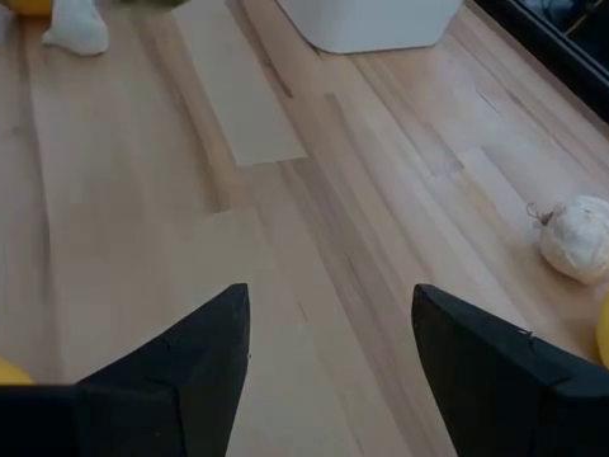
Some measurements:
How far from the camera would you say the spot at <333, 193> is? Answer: 22.4 cm
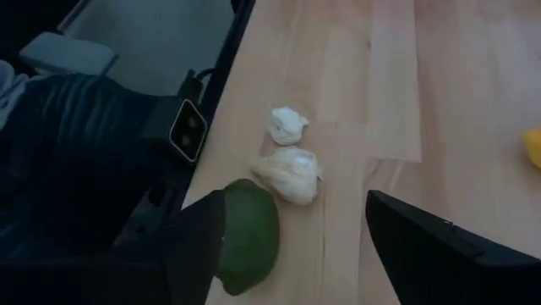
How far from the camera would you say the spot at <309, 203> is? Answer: 22.2 cm
